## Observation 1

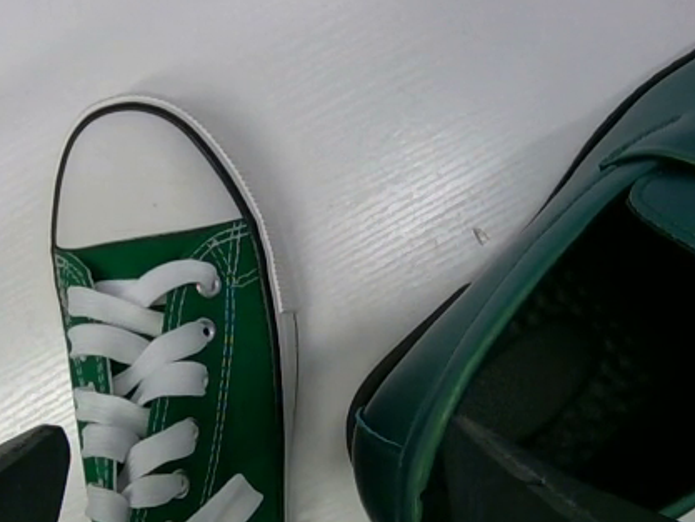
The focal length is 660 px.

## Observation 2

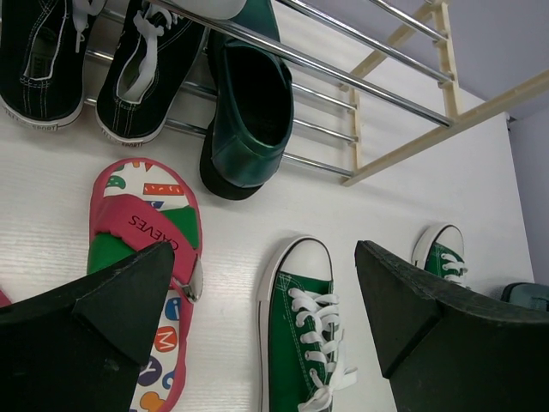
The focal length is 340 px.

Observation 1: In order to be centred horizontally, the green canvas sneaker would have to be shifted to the right.
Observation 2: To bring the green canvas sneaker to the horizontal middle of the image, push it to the left.
